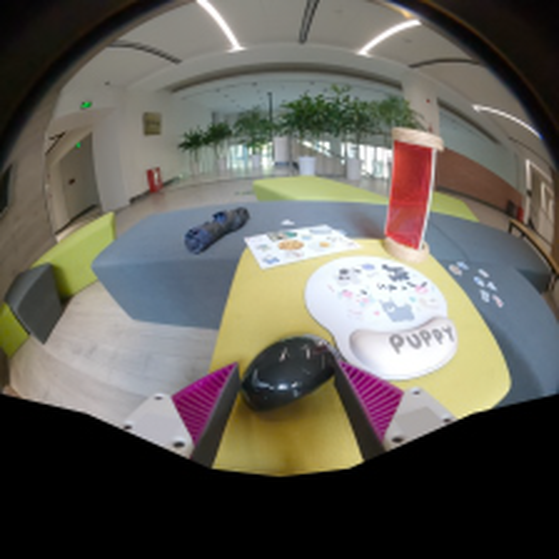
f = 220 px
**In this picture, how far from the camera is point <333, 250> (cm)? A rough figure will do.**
41 centimetres

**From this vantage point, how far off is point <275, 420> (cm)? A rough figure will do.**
16 centimetres

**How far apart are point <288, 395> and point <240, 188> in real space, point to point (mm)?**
3586 millimetres

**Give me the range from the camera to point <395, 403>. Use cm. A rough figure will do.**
8 centimetres

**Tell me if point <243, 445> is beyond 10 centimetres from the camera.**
yes

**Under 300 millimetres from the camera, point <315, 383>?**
yes

